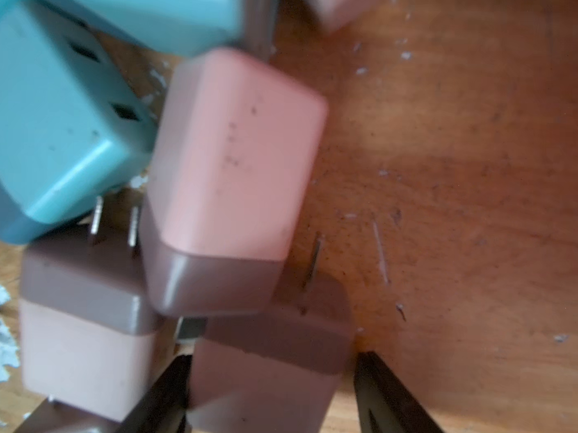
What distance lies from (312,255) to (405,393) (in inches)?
1.72

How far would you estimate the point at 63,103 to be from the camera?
2.43 inches

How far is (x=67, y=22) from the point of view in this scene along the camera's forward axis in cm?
7.0

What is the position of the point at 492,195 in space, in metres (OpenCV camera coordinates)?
(0.062, -0.006, 0.088)

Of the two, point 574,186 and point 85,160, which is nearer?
point 85,160

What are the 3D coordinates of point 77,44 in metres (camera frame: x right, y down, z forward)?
(-0.056, -0.043, 0.070)

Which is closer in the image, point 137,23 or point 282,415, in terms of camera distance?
point 137,23

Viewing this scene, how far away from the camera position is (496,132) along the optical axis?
8.4cm

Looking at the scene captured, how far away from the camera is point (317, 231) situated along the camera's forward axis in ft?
0.305

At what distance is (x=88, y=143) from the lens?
0.209 ft

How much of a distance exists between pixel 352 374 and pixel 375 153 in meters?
0.075

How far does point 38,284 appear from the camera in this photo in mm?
73

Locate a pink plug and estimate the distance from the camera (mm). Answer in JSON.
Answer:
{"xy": [265, 381], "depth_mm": 75}

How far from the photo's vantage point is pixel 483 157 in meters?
0.085

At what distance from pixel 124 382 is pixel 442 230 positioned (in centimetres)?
10.7

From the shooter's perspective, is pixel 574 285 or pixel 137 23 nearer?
pixel 137 23

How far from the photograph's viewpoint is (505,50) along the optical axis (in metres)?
0.079
